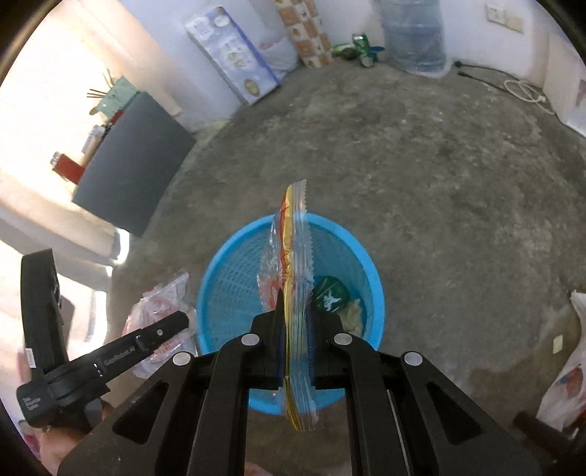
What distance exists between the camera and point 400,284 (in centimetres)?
40.4

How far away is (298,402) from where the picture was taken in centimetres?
8.3

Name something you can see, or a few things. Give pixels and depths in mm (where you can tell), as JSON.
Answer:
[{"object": "red-and-clear snack bag", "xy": [296, 278]}, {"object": "blue basket", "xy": [219, 293], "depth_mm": 329}]

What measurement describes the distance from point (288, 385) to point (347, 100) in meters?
0.817

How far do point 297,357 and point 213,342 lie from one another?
253 mm

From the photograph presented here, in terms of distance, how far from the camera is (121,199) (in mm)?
715

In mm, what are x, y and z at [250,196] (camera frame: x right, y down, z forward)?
(-142, -133, 645)

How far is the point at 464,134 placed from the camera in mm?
452

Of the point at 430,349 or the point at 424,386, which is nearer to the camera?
the point at 424,386

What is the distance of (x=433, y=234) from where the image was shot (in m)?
0.411

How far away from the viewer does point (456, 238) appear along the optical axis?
15.21 inches

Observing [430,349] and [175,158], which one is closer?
[430,349]

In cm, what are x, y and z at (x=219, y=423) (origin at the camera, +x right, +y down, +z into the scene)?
(-1.9, 4.5, 4.0)

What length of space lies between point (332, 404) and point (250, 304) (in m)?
0.266

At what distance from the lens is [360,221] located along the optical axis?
0.486 meters

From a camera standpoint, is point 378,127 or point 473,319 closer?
point 473,319

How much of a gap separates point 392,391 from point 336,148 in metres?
0.619

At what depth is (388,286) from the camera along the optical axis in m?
0.413
